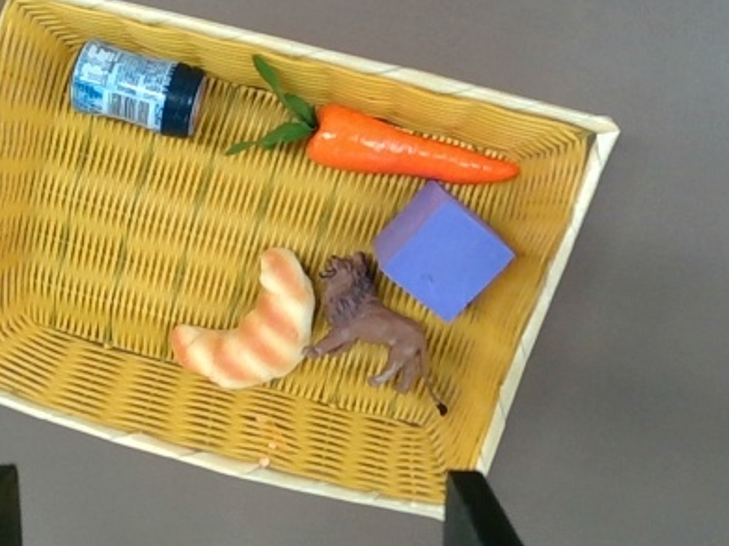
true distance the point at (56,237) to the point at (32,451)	187 mm
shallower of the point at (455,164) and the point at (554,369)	the point at (455,164)
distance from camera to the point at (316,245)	521 mm
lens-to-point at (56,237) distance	515 mm
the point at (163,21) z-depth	406 mm
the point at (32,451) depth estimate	572 mm
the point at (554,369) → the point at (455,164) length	183 mm
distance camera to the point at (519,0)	479 mm
